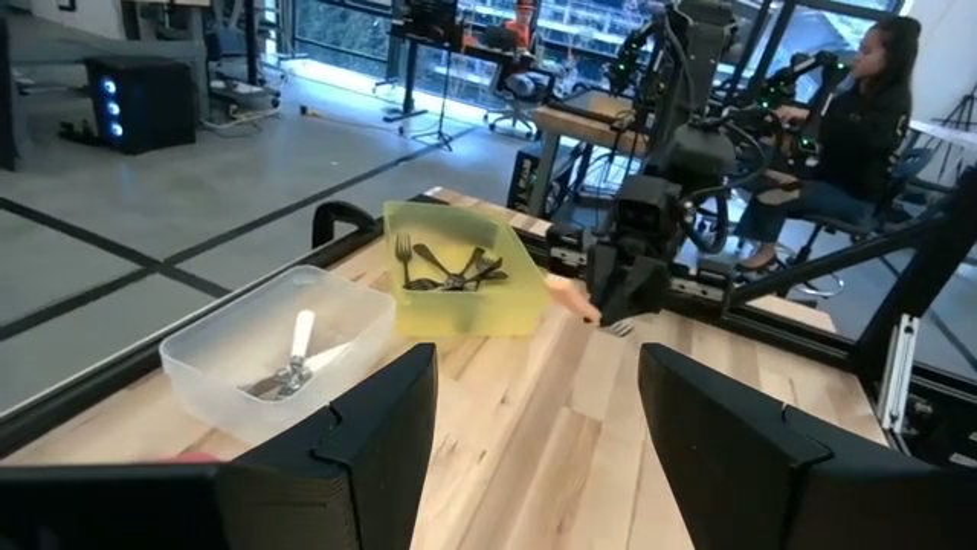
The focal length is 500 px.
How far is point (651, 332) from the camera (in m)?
0.68
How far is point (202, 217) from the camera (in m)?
2.35
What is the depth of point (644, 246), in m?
0.46
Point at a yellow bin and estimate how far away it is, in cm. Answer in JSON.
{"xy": [496, 310], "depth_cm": 58.2}
